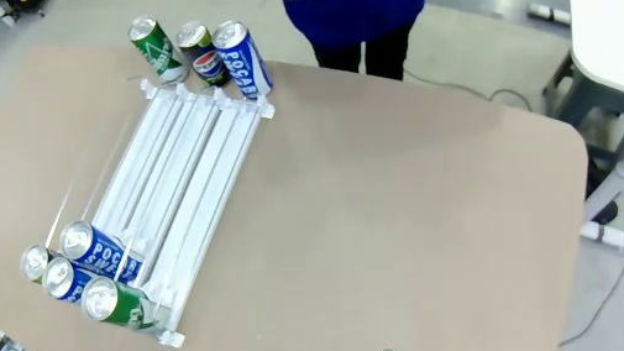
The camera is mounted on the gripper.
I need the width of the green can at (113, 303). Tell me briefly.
The breadth of the green can at (113, 303) is about 1.8 inches.
